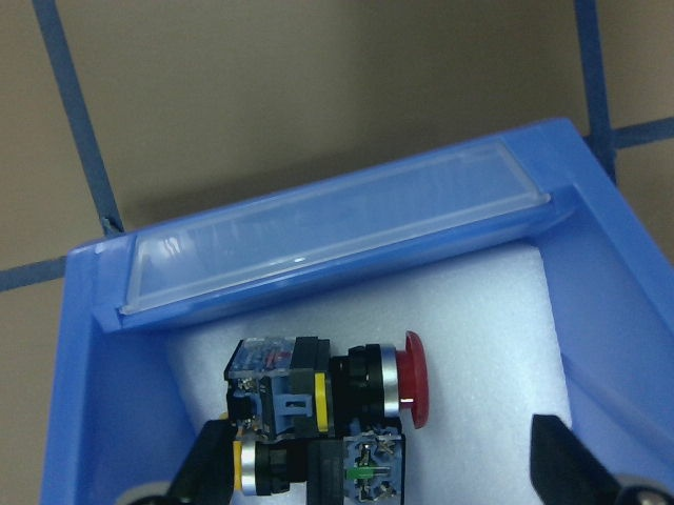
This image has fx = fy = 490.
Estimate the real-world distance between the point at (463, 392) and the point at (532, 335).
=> 4.1cm.
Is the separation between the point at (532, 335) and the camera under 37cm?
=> Yes.
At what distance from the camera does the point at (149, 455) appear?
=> 18.5cm.
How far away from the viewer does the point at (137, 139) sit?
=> 22.5cm.
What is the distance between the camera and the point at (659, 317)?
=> 14.3cm.
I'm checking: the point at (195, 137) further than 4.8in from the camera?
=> Yes.
